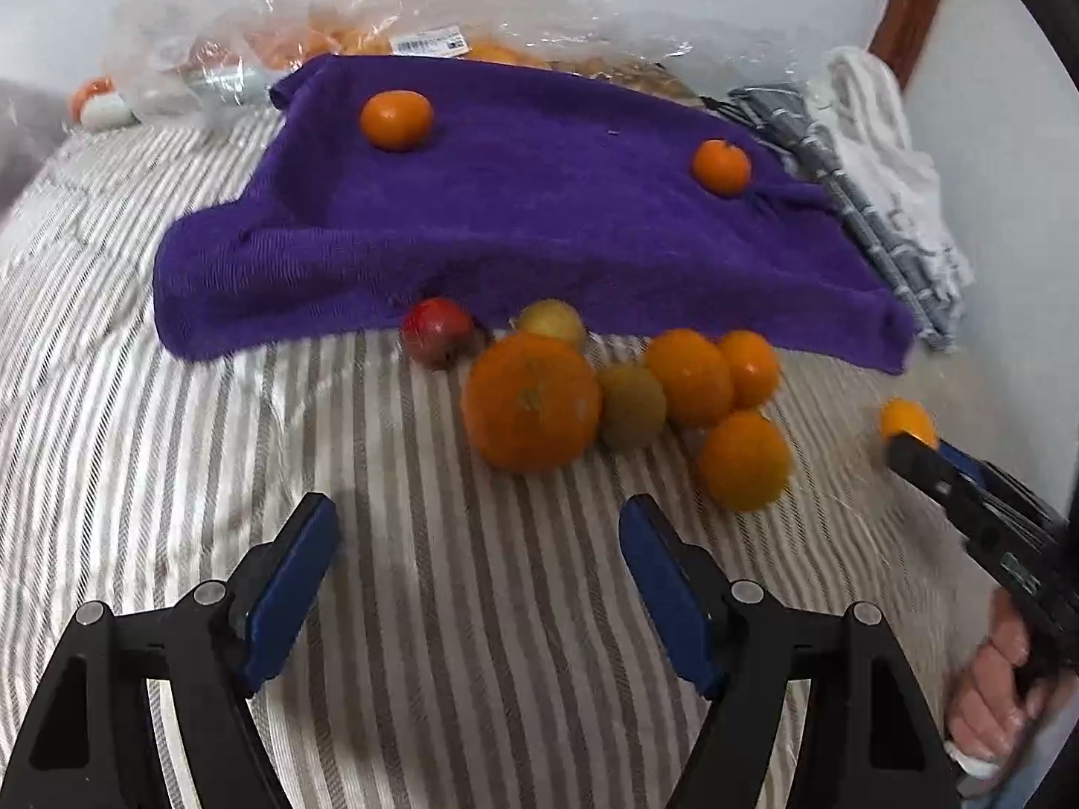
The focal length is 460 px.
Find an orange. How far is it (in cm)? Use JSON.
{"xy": [530, 395], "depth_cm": 11.9}
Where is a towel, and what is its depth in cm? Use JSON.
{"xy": [547, 184], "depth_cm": 22.6}
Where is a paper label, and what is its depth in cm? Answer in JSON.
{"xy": [440, 43], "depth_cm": 28.7}
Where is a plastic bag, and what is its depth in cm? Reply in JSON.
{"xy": [588, 3], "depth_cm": 29.5}
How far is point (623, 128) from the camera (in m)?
0.287
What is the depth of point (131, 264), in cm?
16.1
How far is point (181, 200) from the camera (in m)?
0.189
